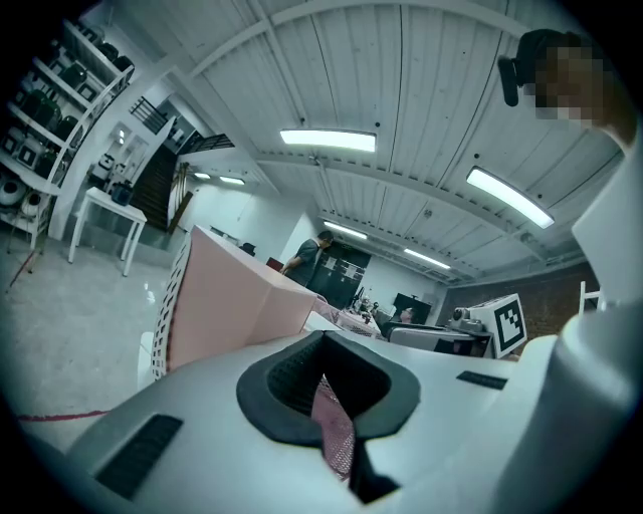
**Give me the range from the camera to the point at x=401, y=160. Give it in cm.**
It's roughly 169.8 cm from the lens.

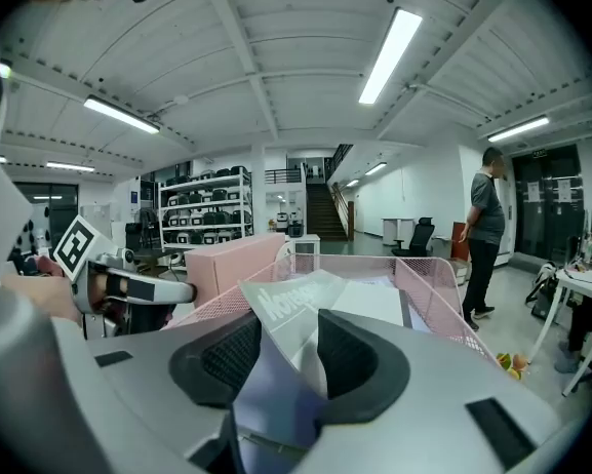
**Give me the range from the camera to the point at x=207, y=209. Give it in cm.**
It's roughly 335.8 cm from the lens.

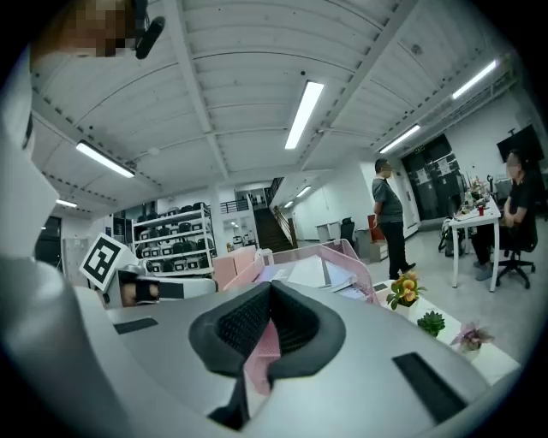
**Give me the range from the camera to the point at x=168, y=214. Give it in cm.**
It's roughly 261.9 cm from the lens.

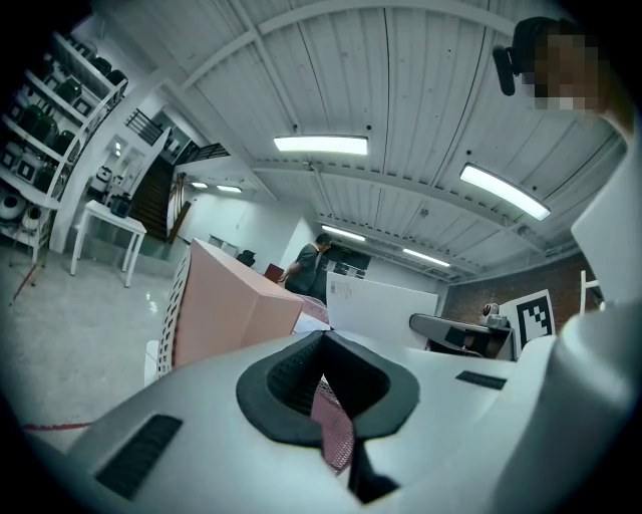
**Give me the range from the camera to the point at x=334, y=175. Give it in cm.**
It's roughly 225.4 cm from the lens.

